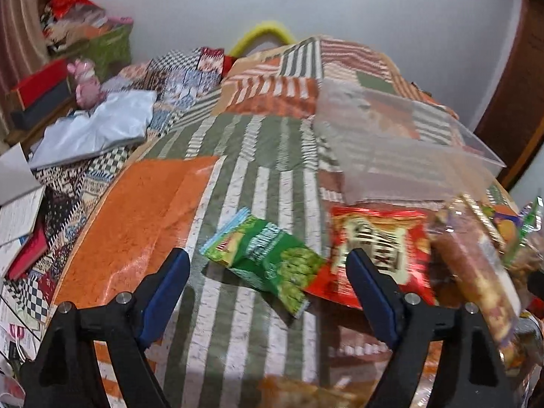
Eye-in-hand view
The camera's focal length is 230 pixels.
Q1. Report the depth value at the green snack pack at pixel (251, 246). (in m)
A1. roughly 0.141 m

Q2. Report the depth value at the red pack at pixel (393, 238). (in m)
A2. roughly 0.144 m

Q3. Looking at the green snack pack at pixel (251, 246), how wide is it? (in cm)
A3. roughly 4.3 cm

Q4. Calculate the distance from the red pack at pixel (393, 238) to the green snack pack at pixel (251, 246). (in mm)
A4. roughly 99 mm

